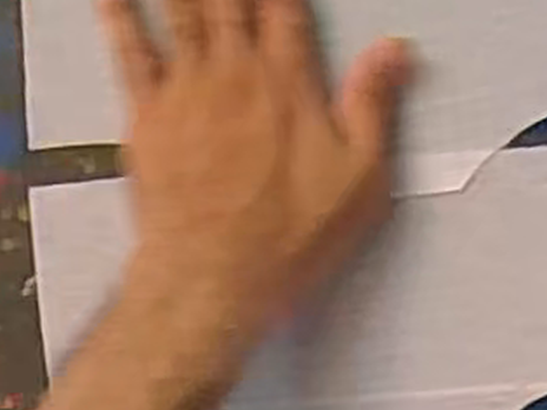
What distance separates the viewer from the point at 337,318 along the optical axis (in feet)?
1.574

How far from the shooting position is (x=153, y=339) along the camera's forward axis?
403 millimetres

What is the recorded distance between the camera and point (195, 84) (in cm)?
45.9

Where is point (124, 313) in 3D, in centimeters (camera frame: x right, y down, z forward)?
(-5.5, 4.0, 40.9)

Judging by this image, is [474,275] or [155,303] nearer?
[155,303]

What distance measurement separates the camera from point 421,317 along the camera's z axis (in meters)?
0.479

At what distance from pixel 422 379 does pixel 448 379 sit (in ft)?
0.038

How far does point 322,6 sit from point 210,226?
0.114 meters

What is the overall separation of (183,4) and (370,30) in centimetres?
8.0

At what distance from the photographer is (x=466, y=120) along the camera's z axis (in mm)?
474

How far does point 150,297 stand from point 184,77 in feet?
0.334

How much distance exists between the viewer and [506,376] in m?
0.478

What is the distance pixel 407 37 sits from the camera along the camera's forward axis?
46.7cm

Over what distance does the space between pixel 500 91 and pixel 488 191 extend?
0.145ft

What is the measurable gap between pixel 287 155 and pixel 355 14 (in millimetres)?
72

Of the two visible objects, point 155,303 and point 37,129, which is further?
point 37,129

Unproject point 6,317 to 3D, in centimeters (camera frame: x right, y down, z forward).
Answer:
(-11.7, 4.9, 48.9)

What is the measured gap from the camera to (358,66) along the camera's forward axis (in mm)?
462

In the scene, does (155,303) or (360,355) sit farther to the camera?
(360,355)

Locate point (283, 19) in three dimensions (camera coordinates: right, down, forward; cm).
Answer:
(0.5, -7.8, 46.9)

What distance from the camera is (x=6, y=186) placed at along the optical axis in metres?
0.491
